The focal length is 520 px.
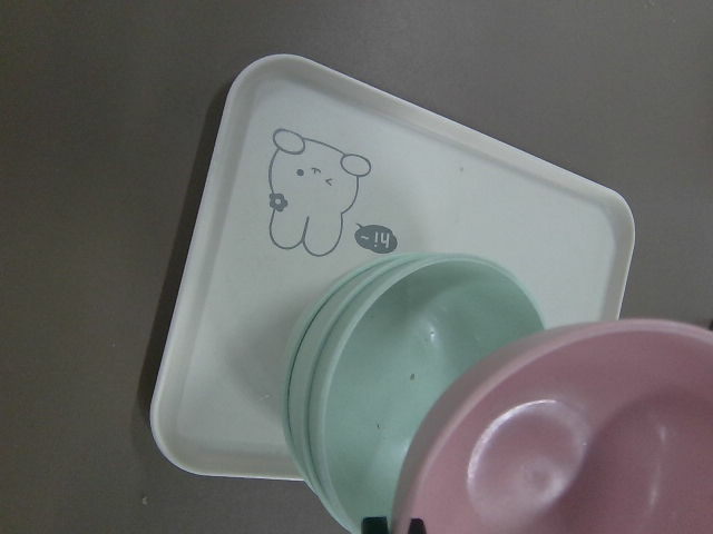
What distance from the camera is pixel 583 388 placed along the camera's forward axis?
20.6 centimetres

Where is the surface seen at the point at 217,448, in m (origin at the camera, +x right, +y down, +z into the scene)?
(-0.074, 0.096, 0.277)

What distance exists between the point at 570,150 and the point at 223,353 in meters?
0.275

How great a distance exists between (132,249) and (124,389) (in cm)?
7.0

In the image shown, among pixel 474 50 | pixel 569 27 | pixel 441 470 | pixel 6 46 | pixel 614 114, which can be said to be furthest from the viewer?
pixel 614 114

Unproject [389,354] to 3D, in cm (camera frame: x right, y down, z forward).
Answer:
(1.7, 4.5, 27.8)

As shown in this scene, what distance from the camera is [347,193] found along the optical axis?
29.9 centimetres

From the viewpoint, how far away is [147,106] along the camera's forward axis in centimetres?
25.3

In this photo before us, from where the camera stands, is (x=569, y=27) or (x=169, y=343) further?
(x=569, y=27)

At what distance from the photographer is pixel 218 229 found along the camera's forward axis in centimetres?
27.0

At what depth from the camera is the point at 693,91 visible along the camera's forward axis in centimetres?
42.2

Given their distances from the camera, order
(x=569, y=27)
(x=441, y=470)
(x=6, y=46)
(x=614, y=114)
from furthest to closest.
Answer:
(x=614, y=114) > (x=569, y=27) > (x=6, y=46) > (x=441, y=470)

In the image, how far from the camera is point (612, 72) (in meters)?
0.383

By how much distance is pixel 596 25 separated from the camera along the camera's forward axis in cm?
37.3

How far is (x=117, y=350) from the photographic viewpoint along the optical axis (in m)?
0.254

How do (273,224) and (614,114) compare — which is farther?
(614,114)

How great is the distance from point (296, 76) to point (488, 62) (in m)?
0.134

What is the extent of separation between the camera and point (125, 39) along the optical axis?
24.7 cm

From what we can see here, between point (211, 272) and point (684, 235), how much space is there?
0.384 m

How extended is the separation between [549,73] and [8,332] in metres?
0.356

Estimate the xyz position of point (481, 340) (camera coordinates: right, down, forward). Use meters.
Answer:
(0.065, 0.037, 0.272)

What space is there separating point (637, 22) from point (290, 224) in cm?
31.5
